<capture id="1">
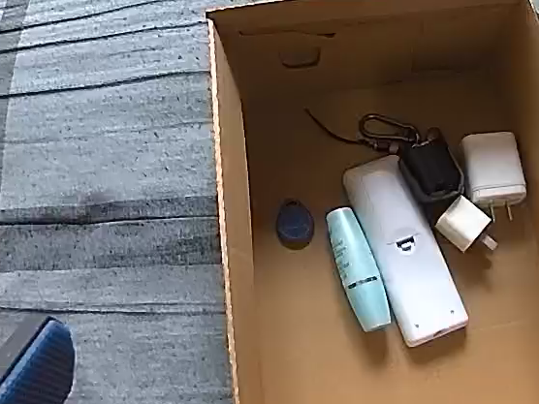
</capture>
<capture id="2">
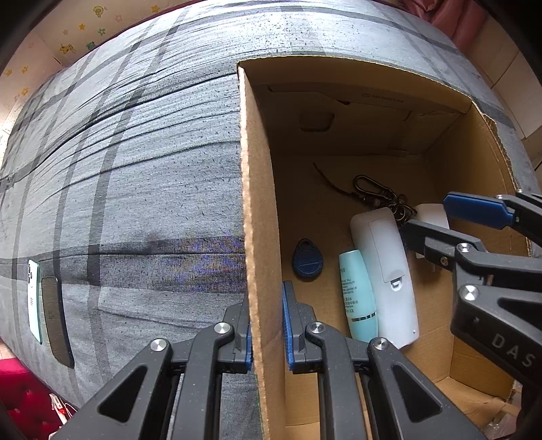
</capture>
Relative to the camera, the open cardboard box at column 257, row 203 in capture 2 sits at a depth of 8.7 cm.
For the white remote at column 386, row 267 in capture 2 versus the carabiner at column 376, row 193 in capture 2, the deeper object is the carabiner.
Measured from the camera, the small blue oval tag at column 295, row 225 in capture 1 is 43.2 cm away.
